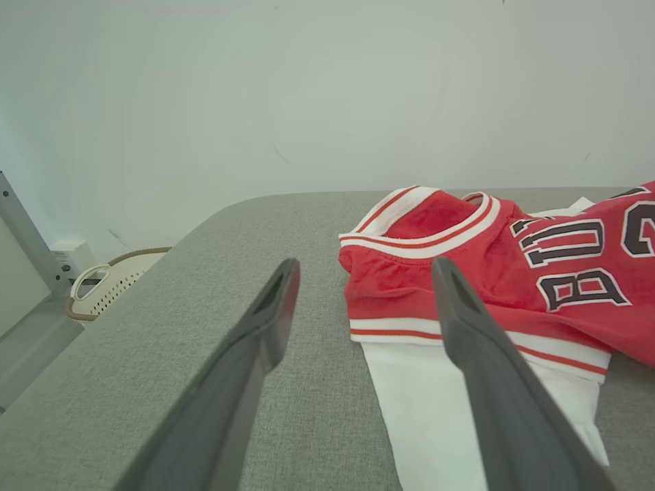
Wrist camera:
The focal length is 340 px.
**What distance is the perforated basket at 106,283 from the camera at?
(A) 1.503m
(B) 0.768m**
B

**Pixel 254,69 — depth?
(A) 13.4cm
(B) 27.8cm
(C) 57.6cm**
C

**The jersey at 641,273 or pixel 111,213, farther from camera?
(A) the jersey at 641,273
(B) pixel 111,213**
B

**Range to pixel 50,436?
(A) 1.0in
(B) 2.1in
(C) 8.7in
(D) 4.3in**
C

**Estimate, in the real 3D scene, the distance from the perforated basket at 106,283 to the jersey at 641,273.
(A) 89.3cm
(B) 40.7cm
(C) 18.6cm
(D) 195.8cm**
A

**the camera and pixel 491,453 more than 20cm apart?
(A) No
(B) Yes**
A

